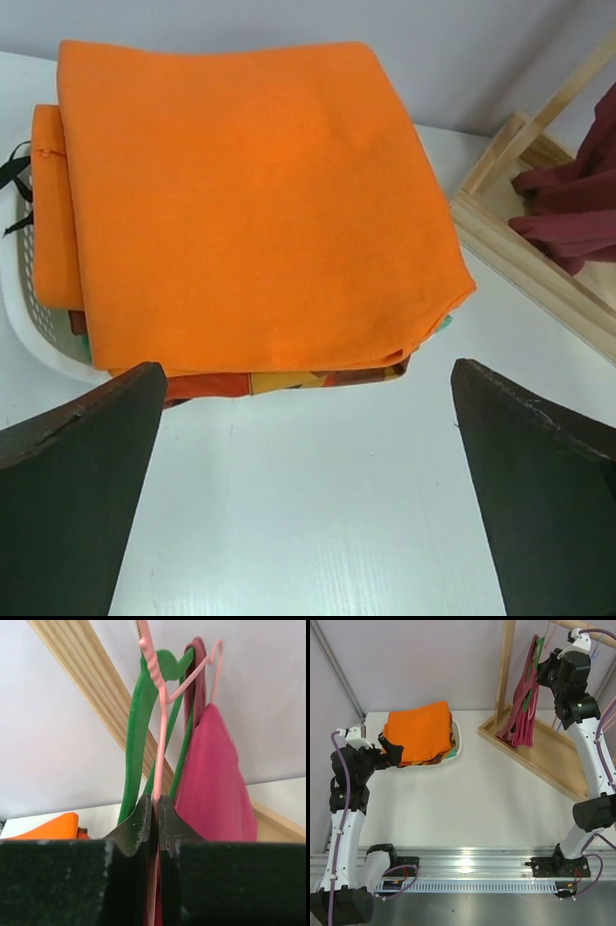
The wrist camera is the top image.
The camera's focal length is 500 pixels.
distance from camera to the surface at (142, 51) (inches): 14.7
closer one (the surface at (576, 564), the surface at (353, 152)): surface at (576, 564)
the orange folded cloth near (244, 193) → the surface at (142, 51) length (inches): 5.7
depth of the orange folded cloth near (244, 193) (inches): 13.6
camera-to-surface at (488, 499) distance (inches): 4.6
depth of the surface at (383, 582) (inches): 15.3
which farther the surface at (250, 541) vs the surface at (389, 401): surface at (389, 401)
